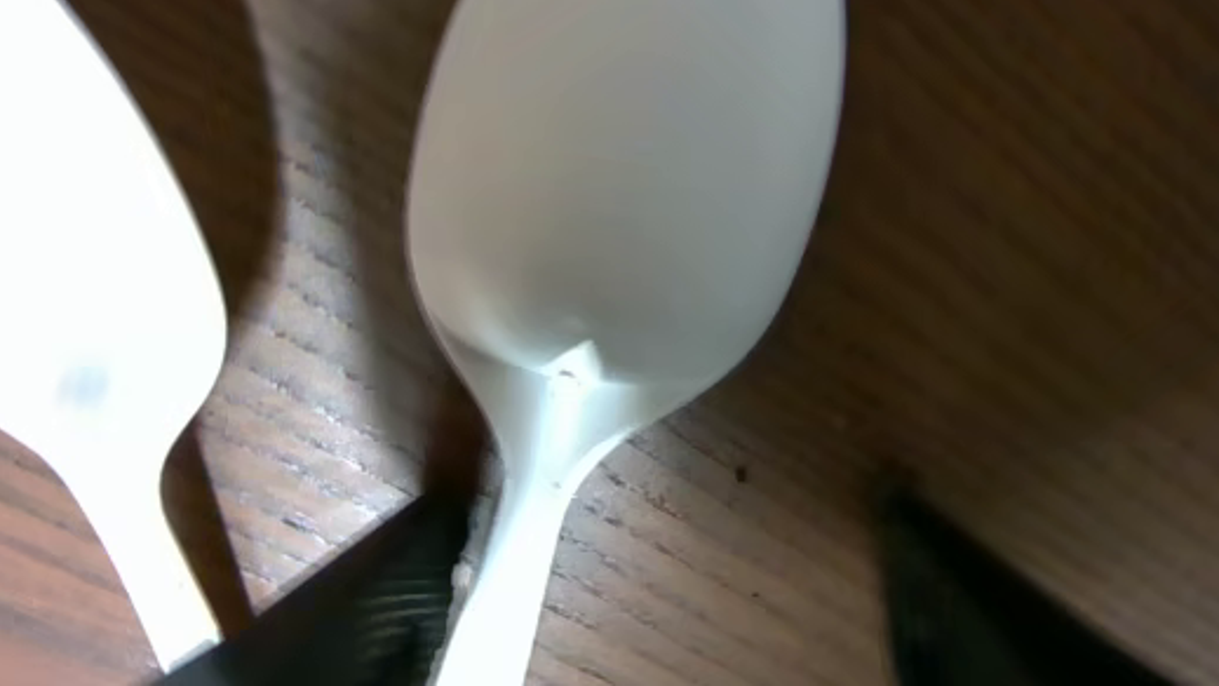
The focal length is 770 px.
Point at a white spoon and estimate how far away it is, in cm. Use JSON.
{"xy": [635, 102], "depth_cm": 6.7}
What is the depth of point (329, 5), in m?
0.067
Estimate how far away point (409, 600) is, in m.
0.081
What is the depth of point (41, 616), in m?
0.104
